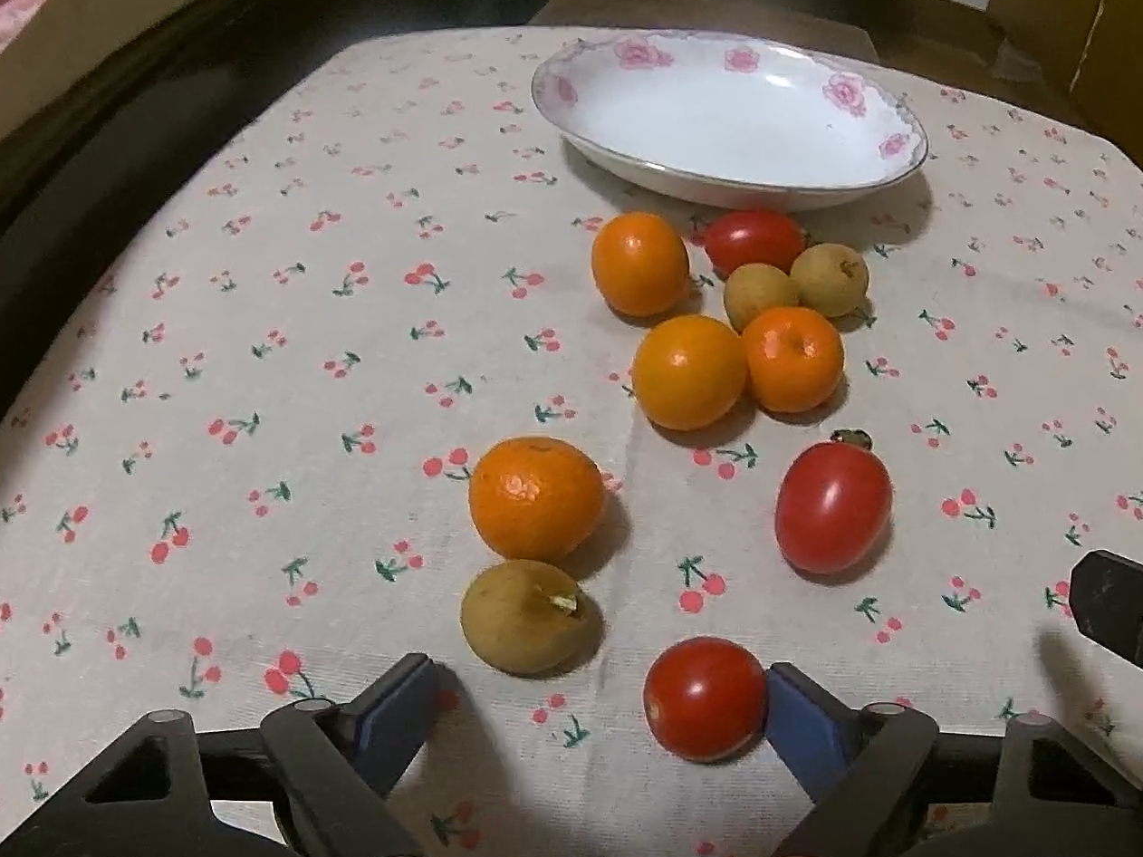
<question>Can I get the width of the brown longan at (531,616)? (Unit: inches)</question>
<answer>1.2 inches</answer>
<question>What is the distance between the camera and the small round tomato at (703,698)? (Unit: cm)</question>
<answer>14.3 centimeters</answer>
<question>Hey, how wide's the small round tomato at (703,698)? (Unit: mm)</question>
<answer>28 millimeters</answer>
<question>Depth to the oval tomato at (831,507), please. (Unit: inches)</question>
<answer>6.5 inches</answer>
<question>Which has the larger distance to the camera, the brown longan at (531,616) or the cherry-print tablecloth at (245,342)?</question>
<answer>The cherry-print tablecloth</answer>
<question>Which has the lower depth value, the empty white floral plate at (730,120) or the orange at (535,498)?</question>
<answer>The orange</answer>
